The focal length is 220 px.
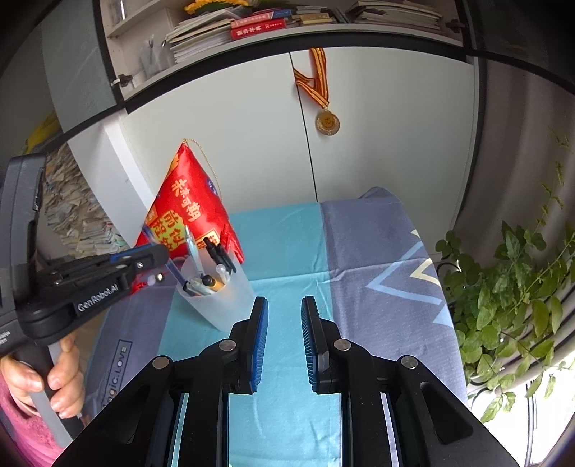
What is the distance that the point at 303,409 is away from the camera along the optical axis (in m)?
0.185

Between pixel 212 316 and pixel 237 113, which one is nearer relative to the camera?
pixel 212 316

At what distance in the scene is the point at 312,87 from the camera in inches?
16.39

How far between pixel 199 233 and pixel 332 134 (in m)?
0.391

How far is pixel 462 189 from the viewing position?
0.565 meters

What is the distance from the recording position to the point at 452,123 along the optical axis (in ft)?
1.379

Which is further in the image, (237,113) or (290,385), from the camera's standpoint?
(237,113)

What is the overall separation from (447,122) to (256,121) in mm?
533

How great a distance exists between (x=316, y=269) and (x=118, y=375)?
1.183 ft

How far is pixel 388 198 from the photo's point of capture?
0.400m

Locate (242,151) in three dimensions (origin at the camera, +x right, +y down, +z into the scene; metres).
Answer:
(-0.116, -0.254, 0.554)

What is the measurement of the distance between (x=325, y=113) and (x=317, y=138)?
0.075 metres

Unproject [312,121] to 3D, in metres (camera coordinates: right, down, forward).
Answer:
(0.067, -0.307, 0.487)

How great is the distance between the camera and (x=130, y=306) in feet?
1.066

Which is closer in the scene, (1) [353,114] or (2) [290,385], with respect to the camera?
(2) [290,385]

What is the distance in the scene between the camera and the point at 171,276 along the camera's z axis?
362 millimetres

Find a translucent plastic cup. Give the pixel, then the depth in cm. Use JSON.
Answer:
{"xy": [219, 294], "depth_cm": 20.5}

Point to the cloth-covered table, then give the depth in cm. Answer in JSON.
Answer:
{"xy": [305, 244], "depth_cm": 35.4}

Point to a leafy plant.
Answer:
(510, 287)

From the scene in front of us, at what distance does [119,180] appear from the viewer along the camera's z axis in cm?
54.0
